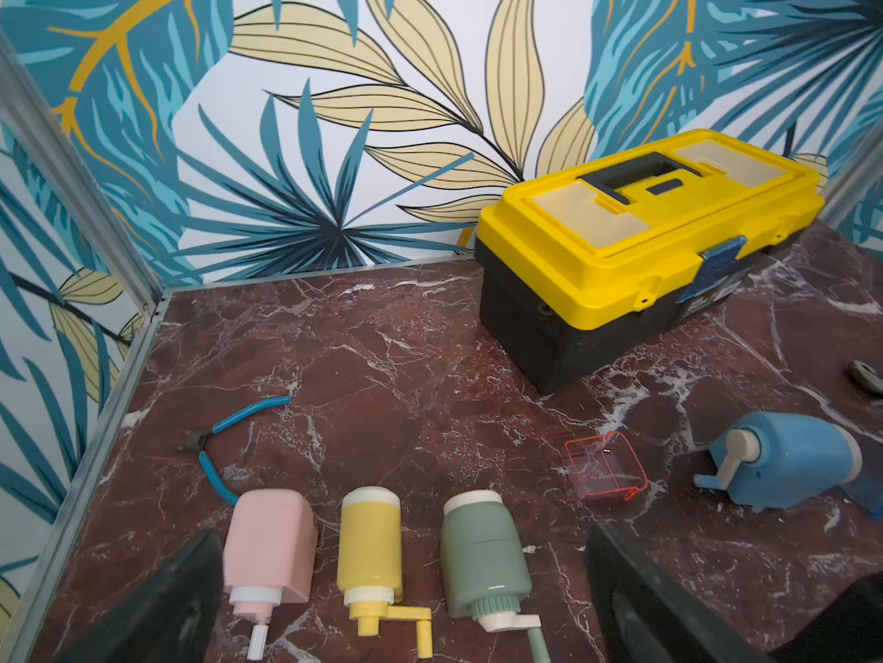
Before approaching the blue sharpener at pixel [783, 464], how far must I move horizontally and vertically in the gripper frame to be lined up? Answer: Shift 31.5 centimetres to the right and 14.6 centimetres down.
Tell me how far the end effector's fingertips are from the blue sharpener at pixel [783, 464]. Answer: It measures 38.4 centimetres.
